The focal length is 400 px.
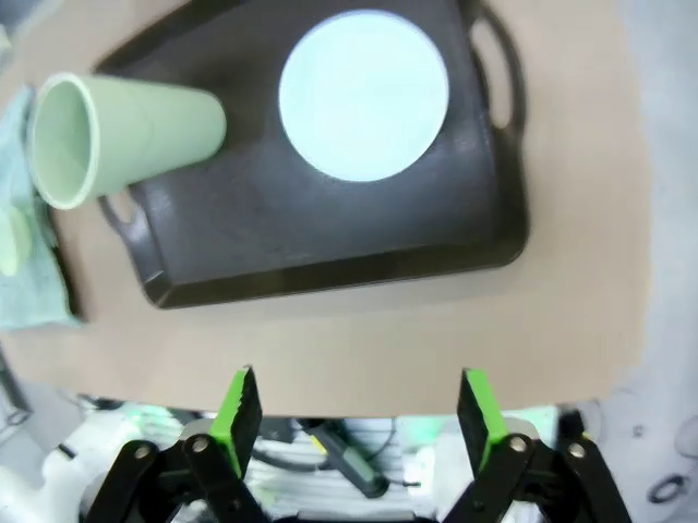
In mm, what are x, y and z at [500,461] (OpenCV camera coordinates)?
(38, 49, 90)

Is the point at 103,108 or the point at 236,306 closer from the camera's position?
the point at 103,108

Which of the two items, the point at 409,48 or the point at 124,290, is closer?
the point at 409,48

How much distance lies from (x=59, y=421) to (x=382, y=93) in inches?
145.94

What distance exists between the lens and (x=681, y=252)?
1009mm

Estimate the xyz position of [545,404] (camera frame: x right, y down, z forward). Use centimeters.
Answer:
(19.2, 13.5, 35.1)

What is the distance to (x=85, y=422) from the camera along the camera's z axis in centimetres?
72.5

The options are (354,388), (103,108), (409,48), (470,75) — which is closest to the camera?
(103,108)

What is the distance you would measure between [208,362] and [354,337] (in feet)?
0.629

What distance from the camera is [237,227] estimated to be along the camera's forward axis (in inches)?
14.33

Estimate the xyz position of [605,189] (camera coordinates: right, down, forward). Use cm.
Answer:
(20.2, -6.6, 26.9)

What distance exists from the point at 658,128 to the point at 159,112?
1.311m

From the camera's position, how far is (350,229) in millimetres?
335

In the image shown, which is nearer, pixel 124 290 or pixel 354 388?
pixel 354 388

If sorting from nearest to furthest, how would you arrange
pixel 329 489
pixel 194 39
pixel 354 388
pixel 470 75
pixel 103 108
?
pixel 103 108 < pixel 470 75 < pixel 194 39 < pixel 354 388 < pixel 329 489

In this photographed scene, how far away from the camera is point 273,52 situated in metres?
0.299

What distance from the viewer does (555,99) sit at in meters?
0.258

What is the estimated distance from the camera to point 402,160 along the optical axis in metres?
0.251

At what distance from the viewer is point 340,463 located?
0.585 m

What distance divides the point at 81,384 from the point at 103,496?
2.195 feet

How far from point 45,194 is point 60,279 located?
1.068 ft

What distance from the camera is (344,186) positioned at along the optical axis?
0.324m

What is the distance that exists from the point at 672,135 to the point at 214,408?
1389 millimetres
